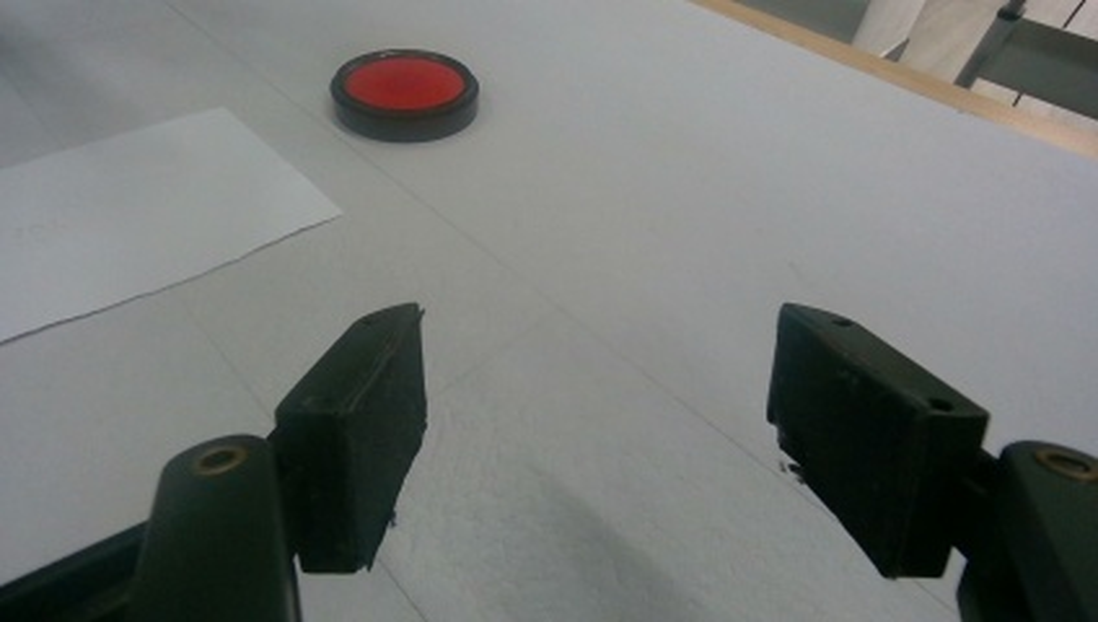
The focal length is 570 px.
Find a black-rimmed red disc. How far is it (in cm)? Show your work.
Location: (405, 92)
Opposite edges: (332, 95), (477, 95)
Size in pixels = 477 - 332 = 145 px
Physical size: about 6.5 cm
Depth = focal length * physical size / size in pixels = 570 * 6.5 / 145 = 25.6 cm
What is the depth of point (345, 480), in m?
0.065
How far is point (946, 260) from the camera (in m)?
0.231
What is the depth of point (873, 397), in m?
0.073
